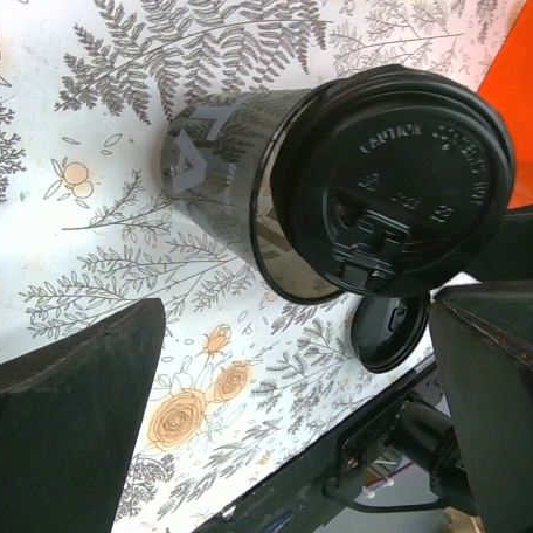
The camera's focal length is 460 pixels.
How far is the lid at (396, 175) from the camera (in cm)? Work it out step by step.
Actual size ≈ 7.8 cm
Edges: (317, 272), (468, 89)
Size in pixels = √((468 - 317)² + (272 - 89)²) = 237 px
Depth = focal length · actual size / size in pixels = 460 · 7.8 / 237 = 15.1 cm
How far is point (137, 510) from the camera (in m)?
0.285
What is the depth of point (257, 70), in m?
0.245
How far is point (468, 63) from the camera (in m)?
0.388
